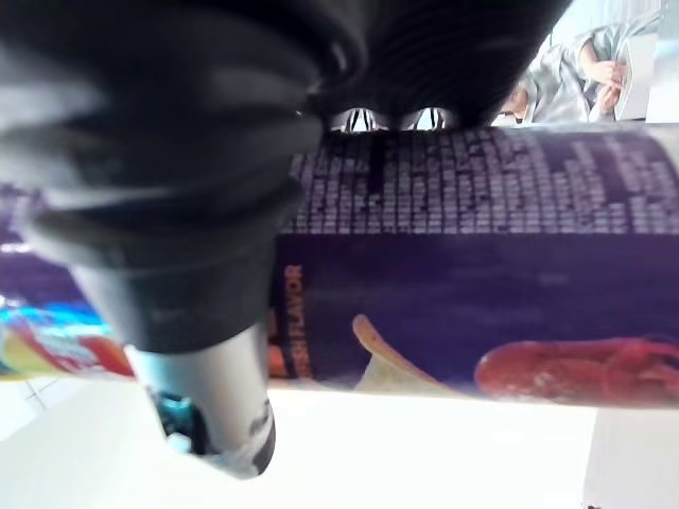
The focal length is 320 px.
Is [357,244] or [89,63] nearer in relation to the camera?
[89,63]

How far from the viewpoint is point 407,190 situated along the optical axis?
7.4 centimetres

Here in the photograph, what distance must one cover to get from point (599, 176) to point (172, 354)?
9.6cm

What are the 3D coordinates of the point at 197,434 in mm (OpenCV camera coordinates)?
(-30, 38, 73)

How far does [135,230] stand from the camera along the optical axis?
0.05 meters

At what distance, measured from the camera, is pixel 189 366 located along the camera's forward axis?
0.207 feet

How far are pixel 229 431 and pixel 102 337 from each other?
44mm

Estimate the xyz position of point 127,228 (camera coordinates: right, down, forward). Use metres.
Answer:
(-0.030, -0.006, 0.048)

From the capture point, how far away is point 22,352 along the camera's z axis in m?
0.09

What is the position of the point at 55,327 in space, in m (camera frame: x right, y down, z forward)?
(-0.073, 0.016, 0.086)

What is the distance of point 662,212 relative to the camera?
0.06 metres

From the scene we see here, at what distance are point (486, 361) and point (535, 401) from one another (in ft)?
0.06

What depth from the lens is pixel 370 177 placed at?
0.252 feet

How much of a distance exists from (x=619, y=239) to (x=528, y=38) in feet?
0.14

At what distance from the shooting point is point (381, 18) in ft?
0.18

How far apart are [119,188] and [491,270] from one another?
0.225ft

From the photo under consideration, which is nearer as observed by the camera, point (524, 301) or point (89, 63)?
point (89, 63)

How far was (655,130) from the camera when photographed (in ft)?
0.25

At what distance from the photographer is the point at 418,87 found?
75mm

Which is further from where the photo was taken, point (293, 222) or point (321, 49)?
point (293, 222)
